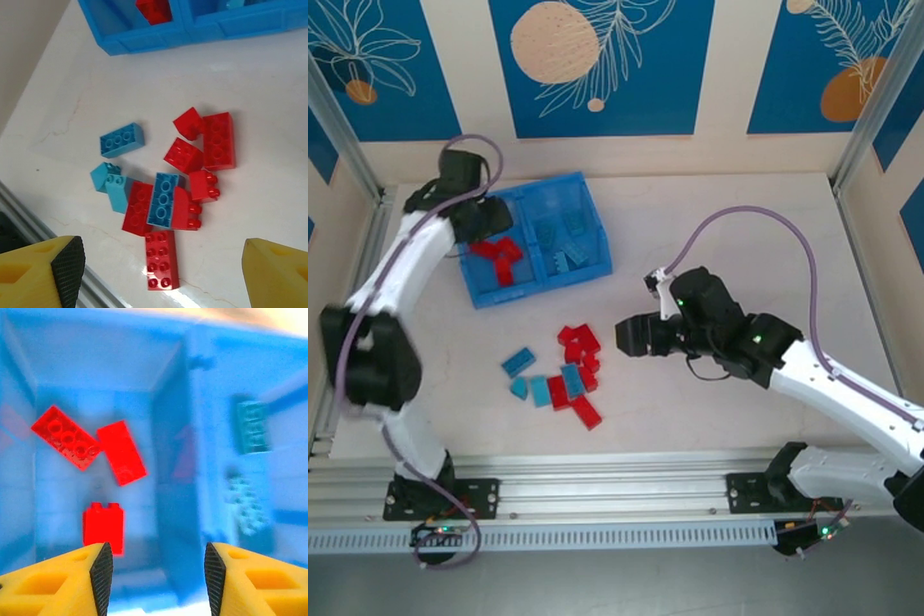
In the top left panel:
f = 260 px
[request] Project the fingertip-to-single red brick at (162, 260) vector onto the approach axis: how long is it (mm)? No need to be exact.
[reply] 140 millimeters
